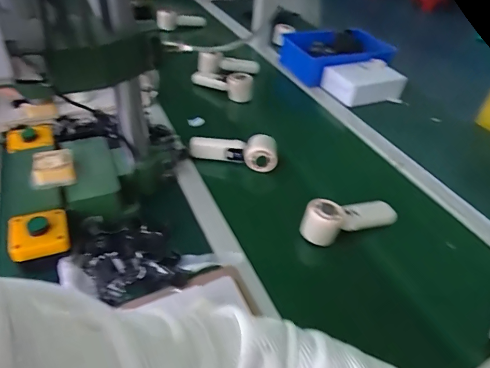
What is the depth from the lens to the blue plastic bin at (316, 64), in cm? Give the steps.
Opposite edges: (279, 57), (396, 52)
Physical span parallel to the image plane ~ 35.9 cm
Apparent span = sqrt((396 - 279)**2 + (57 - 52)**2) = 117 px
Focal length ~ 370 px
Distance = focal length * physical span / apparent span = 370 * 35.9 / 117 = 113.5 cm
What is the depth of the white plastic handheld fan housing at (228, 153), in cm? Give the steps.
Opposite edges: (189, 153), (277, 153)
Physical span parallel to the image plane ~ 17.7 cm
Apparent span = 277 - 189 = 88 px
Distance = focal length * physical span / apparent span = 370 * 17.7 / 88 = 74.4 cm
